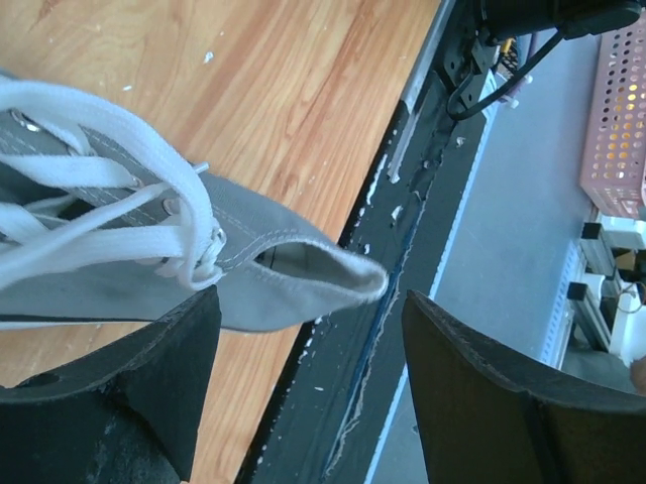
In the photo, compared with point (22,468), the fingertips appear higher.
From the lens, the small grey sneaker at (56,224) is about 12.4 centimetres away.
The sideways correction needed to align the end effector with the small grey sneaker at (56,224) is 7.3 centimetres to the left.
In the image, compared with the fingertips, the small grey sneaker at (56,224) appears higher.
